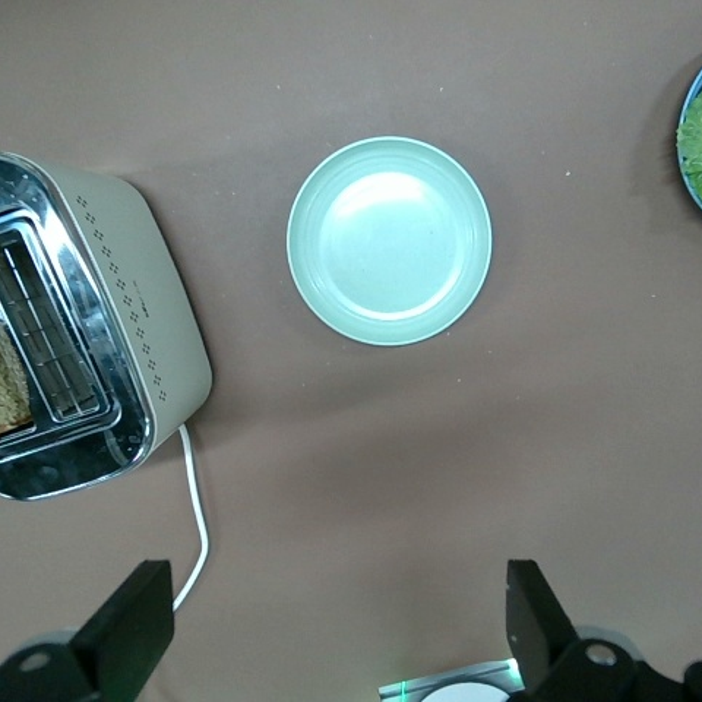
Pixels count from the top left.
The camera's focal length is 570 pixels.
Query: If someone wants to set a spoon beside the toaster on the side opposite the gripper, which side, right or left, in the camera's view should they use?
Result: Left.
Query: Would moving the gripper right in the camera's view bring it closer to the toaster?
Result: No.
